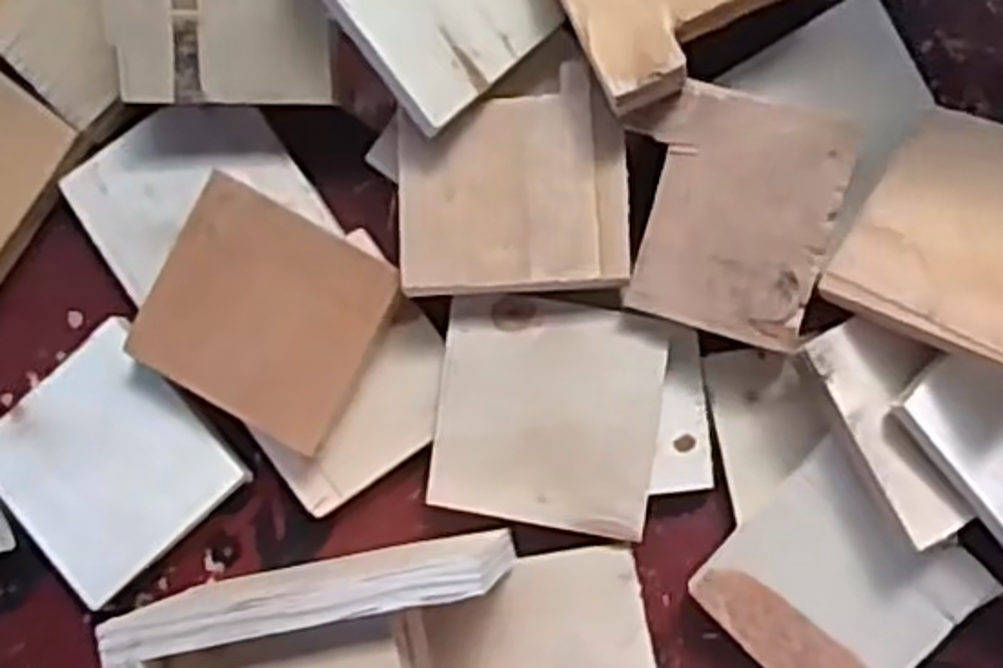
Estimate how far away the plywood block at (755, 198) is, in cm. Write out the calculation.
Edges: (756, 96), (690, 327)
True size ~ 9.4 cm
Apparent size = sqrt((756 - 690)**2 + (327 - 96)**2) = 240 px
Focal length ~ 1110 px
Depth = focal length * true size / apparent size = 1110 * 9.4 / 240 = 43.5 cm
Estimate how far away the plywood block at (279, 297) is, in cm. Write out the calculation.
Edges: (165, 260), (366, 367)
True size ~ 9.4 cm
Apparent size = sqrt((366 - 165)**2 + (367 - 260)**2) = 228 px
Depth = focal length * true size / apparent size = 1110 * 9.4 / 228 = 45.8 cm
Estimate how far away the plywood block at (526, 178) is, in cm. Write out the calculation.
Edges: (569, 58), (569, 290)
True size ~ 9.3 cm
Apparent size = 290 - 58 = 232 px
Depth = focal length * true size / apparent size = 1110 * 9.3 / 232 = 44.5 cm
